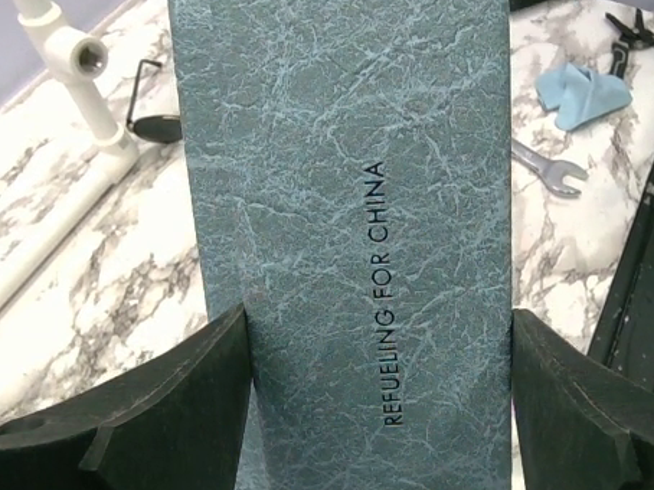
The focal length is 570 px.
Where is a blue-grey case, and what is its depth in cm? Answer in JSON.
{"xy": [362, 186], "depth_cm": 13.0}
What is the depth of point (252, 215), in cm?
13.3
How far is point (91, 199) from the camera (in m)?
0.578
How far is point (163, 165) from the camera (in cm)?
61.7
